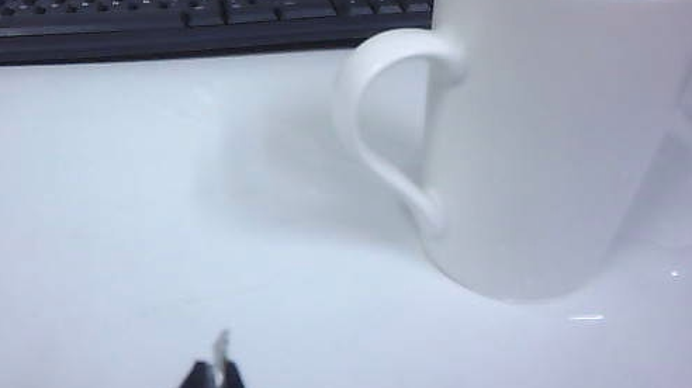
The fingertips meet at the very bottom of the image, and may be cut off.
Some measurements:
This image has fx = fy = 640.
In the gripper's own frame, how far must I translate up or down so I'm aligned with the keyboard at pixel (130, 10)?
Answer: Down: 52 mm
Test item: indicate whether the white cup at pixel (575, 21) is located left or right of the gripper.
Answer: Right
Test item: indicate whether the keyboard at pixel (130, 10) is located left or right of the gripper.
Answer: Left
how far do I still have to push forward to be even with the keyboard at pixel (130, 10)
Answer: 327 mm
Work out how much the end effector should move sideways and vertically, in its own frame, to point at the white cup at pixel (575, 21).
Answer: Right: 88 mm and up: 21 mm
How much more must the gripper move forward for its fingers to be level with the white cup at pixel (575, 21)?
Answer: 101 mm
